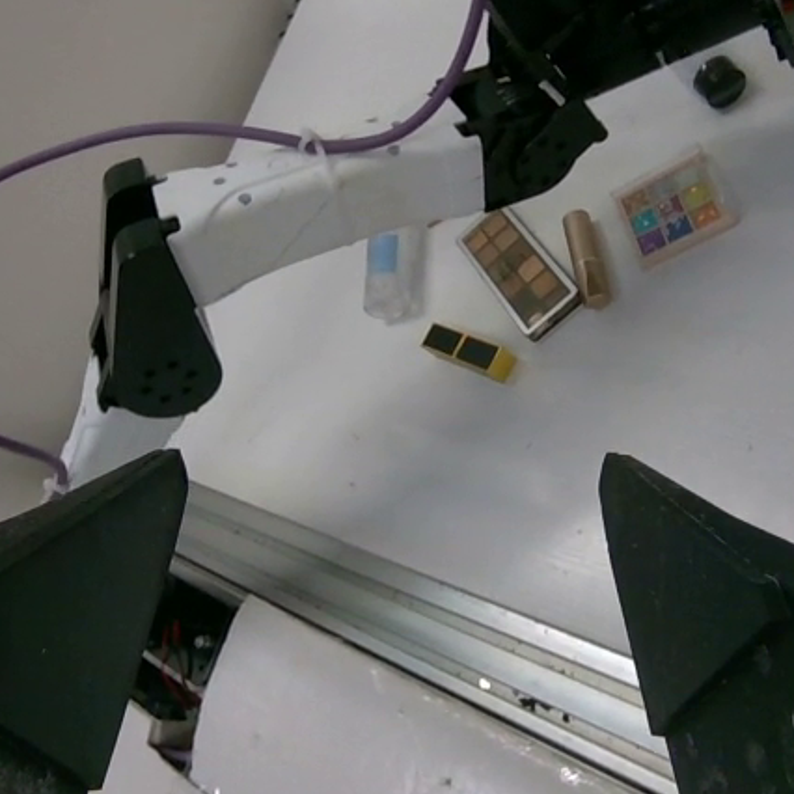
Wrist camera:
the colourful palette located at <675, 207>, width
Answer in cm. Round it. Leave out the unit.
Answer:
7
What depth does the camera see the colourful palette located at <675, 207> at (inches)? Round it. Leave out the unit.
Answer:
20
